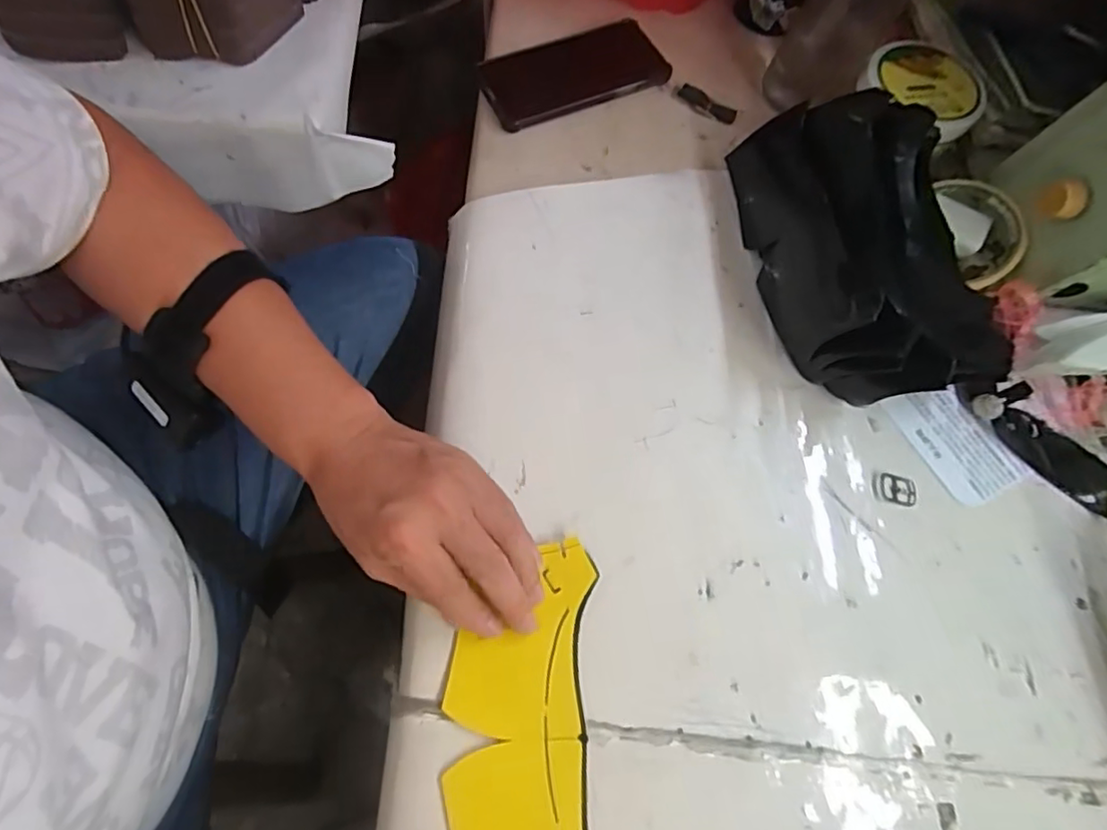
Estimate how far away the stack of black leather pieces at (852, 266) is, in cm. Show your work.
Edges: (811, 105), (910, 393)
Real size: about 22.0 cm
Size in the image = sqrt((910 - 811)^2 + (393 - 105)^2) = 305 px
Focal length: about 600 px
Distance = focal length * real size / size in the image = 600 * 22.0 / 305 = 43.3 cm
